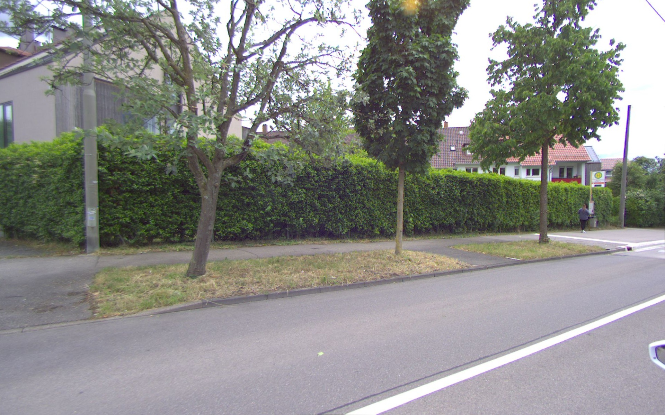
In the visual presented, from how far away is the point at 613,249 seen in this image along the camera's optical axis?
13.4 metres

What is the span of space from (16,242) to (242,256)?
6476 millimetres

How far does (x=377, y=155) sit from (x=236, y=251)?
4294 mm

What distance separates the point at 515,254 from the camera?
10241 mm

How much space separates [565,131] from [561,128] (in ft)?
0.67

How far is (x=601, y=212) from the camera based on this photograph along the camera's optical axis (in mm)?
26081

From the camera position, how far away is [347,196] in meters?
12.5

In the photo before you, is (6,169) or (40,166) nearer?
(40,166)

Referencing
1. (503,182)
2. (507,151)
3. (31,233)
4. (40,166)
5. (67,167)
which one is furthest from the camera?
(503,182)

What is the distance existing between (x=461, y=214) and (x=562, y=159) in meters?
30.2

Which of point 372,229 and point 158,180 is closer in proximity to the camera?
point 158,180

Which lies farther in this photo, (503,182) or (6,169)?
(503,182)

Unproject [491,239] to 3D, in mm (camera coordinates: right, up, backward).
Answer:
(6139, -1111, -13362)

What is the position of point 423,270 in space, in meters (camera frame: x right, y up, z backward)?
(2.00, -1.32, -7.73)

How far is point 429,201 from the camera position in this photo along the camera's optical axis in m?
15.3

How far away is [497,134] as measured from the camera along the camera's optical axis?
12962 millimetres

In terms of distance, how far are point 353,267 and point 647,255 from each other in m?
11.1

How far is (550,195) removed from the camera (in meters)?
21.0

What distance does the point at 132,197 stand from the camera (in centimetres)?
883

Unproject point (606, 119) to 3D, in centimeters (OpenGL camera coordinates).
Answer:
(1022, 328, -1284)

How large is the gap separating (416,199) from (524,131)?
468 cm

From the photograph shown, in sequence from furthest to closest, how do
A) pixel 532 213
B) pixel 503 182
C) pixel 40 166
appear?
pixel 532 213, pixel 503 182, pixel 40 166

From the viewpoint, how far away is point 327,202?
12.0 metres
